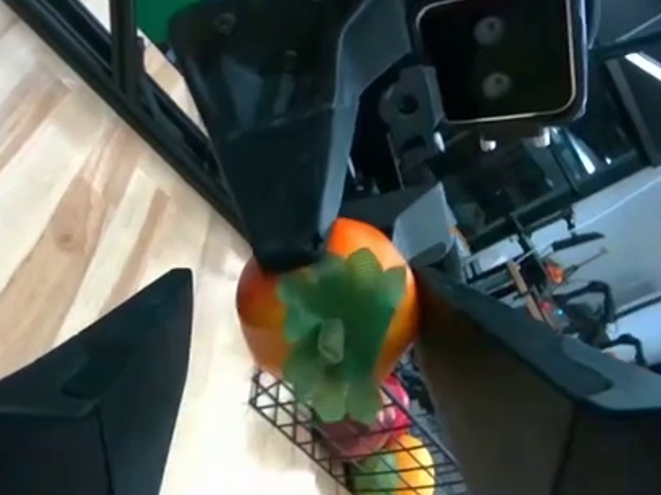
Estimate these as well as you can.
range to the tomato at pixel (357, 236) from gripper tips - 20 mm.
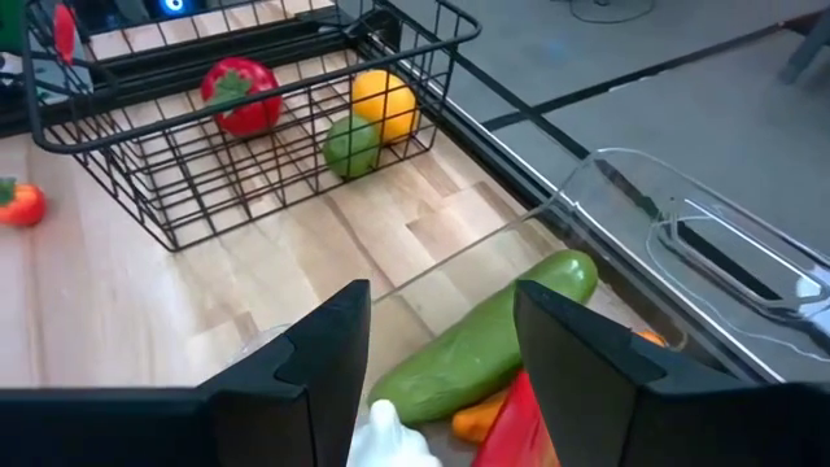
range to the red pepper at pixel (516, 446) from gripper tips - 118 mm.
